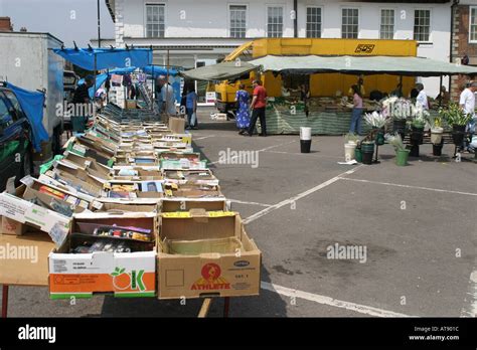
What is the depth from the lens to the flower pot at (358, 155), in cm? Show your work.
Opposite edges: (357, 147), (358, 162)
Actual size across the view ≈ 37.8 cm
Size in the image = √((358 - 357)² + (162 - 147)²) = 15 px
Focal length ≈ 550 px
Depth = focal length × actual size / size in the image = 550 × 37.8 / 15 = 1386.0 cm
